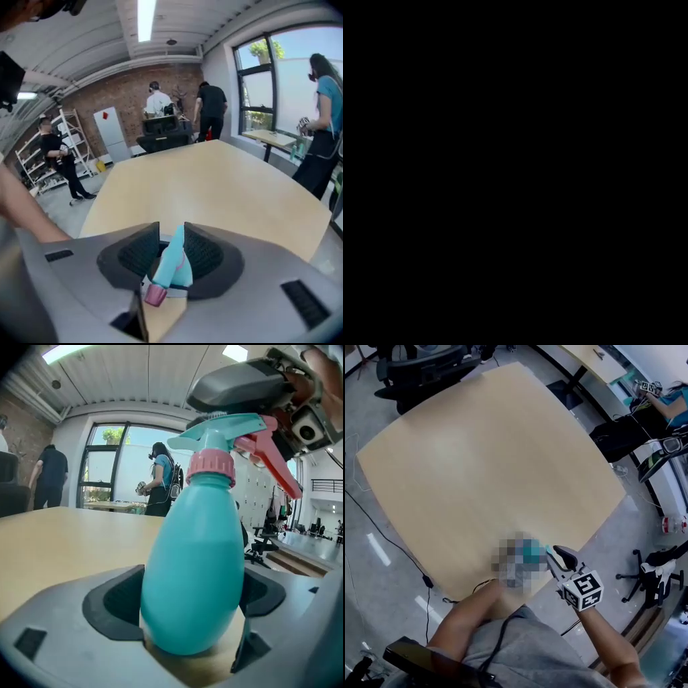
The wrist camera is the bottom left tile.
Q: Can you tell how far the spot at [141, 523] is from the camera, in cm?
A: about 48.3 centimeters
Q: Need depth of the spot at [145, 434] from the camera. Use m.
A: about 1.985 meters
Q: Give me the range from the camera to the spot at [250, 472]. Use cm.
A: about 160.1 centimeters
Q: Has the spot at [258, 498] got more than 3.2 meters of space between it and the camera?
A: no
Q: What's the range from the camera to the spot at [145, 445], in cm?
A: about 203.5 centimeters
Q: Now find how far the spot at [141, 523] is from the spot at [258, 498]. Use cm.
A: about 242.1 centimeters
